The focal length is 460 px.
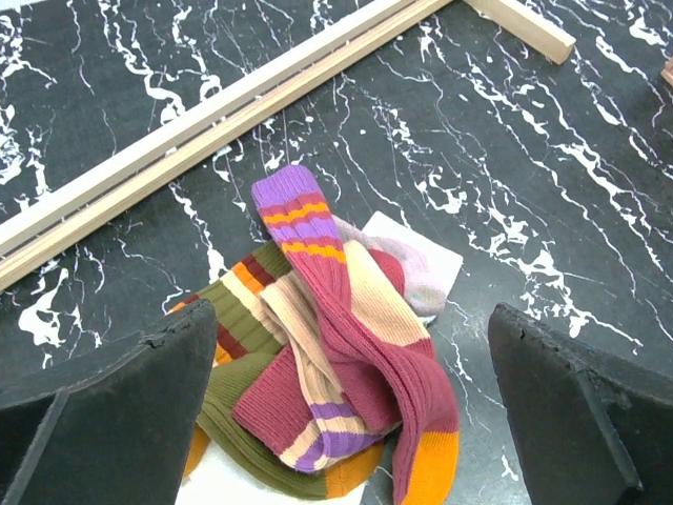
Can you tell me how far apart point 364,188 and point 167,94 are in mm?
203

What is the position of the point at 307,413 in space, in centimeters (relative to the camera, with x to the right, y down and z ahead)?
(-1.6, 9.3, 26.1)

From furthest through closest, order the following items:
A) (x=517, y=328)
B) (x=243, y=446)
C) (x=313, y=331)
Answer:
(x=313, y=331) > (x=243, y=446) > (x=517, y=328)

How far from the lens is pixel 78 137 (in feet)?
1.306

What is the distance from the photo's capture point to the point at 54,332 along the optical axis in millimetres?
323

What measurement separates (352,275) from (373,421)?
0.089 m

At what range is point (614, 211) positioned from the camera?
36.0 centimetres

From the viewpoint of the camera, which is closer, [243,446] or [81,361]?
[81,361]

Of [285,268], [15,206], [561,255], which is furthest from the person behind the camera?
[15,206]

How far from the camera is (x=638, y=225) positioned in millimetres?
355

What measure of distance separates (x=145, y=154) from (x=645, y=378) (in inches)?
13.16

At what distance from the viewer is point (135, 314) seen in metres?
0.329

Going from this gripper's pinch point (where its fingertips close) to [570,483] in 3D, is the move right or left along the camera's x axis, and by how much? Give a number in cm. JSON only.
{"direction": "right", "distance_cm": 4.3}

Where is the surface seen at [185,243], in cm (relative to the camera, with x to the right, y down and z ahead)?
(-11.5, -0.7, 35.3)

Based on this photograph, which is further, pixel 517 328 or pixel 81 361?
pixel 517 328

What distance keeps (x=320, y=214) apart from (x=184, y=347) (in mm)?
193

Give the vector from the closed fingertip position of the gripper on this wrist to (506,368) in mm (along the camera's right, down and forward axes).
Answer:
(44, 14, -22)

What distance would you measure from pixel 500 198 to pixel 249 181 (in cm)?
20.5

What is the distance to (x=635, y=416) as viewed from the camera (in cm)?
6.8

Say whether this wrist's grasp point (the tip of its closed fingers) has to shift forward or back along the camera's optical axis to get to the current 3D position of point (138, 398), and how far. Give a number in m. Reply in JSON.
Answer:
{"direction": "back", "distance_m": 0.052}

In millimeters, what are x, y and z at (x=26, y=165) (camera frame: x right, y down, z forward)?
(-256, -72, 386)

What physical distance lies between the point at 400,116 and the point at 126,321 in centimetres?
27.8

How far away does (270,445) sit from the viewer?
24.4 cm

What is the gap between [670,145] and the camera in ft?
1.276

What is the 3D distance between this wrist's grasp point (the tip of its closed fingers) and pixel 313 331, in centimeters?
12.6

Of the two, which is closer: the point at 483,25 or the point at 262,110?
the point at 262,110

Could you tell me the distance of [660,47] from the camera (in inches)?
17.43
